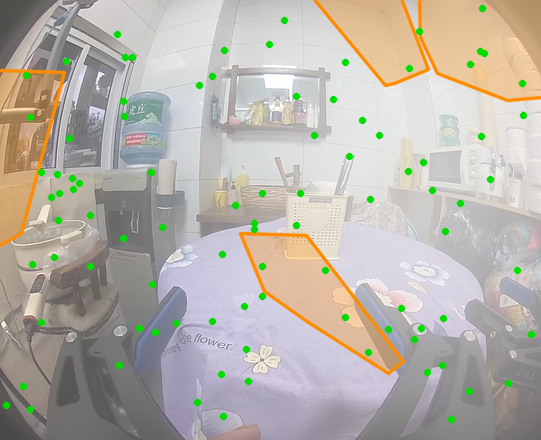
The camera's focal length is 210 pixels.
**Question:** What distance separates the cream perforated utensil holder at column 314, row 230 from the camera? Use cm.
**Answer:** 46.6

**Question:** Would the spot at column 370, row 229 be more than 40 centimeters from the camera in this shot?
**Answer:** yes

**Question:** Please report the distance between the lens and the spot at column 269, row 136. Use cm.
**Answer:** 138.3

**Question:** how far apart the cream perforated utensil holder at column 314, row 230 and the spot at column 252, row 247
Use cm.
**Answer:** 17.5

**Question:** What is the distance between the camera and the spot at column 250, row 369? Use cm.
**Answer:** 17.7

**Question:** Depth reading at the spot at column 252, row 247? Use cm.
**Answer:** 54.8

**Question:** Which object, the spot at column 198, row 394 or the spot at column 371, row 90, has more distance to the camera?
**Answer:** spot at column 371, row 90

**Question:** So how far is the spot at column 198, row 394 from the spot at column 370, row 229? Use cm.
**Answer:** 77.9

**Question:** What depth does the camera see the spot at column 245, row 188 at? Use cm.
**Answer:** 109.6

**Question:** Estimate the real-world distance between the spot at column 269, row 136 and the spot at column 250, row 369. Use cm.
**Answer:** 144.2

